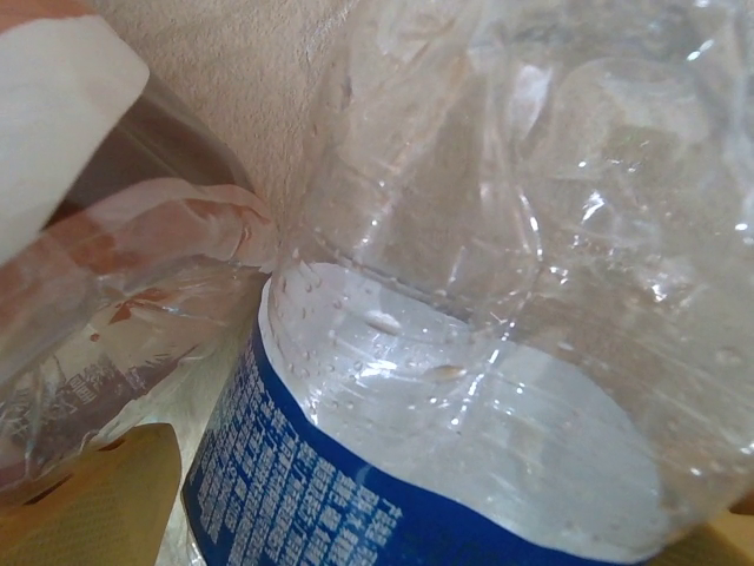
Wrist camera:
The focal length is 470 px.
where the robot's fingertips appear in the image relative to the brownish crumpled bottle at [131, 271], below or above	Below
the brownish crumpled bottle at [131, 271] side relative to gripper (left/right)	Left
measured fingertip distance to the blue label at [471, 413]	5.0 centimeters
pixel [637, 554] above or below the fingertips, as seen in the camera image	Below
